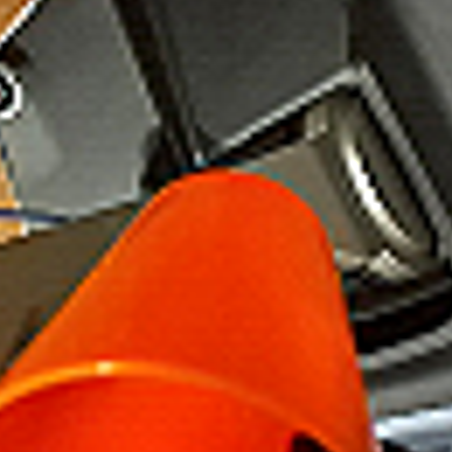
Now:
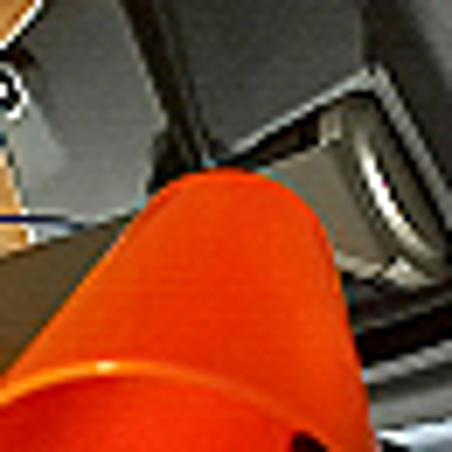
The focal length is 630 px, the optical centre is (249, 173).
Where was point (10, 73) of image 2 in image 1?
[3, 72]
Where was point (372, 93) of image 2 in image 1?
[358, 91]
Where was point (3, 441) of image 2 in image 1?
on the gripper
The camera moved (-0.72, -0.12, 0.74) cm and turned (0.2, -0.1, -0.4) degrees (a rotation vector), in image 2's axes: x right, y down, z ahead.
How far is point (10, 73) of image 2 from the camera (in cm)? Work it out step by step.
Same point in image 1: (3, 72)
Lens distortion: small
Corrected for the turn = (3, 72) rotated by (-0.2, 0.1, 0.4) degrees = (5, 73)
Parallax in x = 5 - 10 = -5 px, too small to triangulate
Estimated depth ≈ 61.4 cm
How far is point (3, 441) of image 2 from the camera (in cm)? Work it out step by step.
Same point in image 1: it moves with the camera, so can't triangulate
Estimated depth ≈ 11.0 cm
